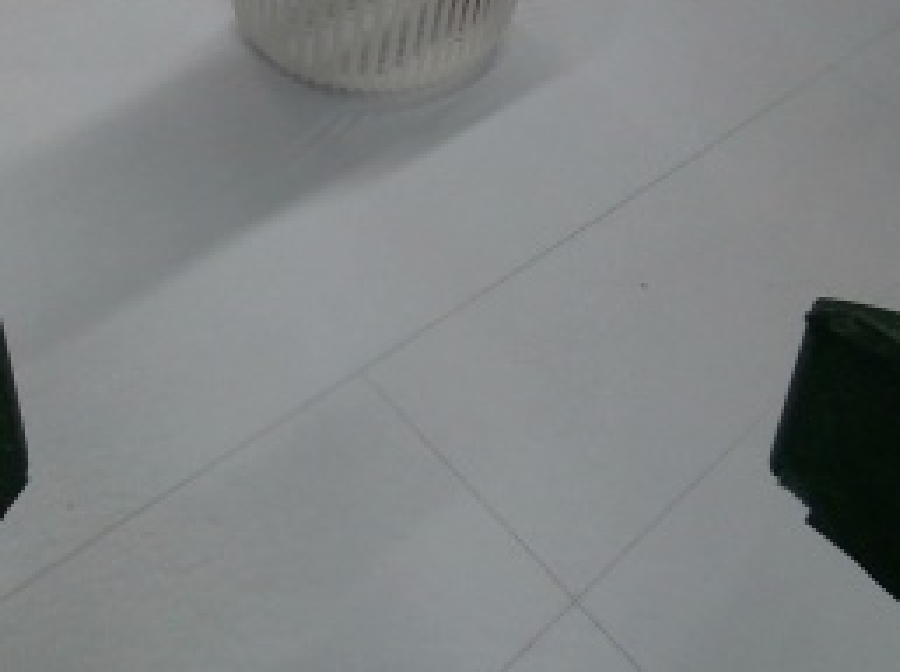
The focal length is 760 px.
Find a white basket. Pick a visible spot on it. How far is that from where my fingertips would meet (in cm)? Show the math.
Where the fingertips would meet: pixel (384, 363), depth ≈ 10.8 cm
White basket: pixel (358, 33), depth ≈ 28.3 cm
Forward = object depth − fingertip depth = 28.3 − 10.8 = 17.5 cm
Right of the fingertips ≈ -0.2 cm
Down from the fingertips ≈ -13.1 cm
Total distance = √(forward² + right² + down²) = √(17.5² + (-0.2)² + (-13.1)²) = 21.9 cm
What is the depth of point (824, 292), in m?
0.285
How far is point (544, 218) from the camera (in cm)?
28.7
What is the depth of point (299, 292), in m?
0.254
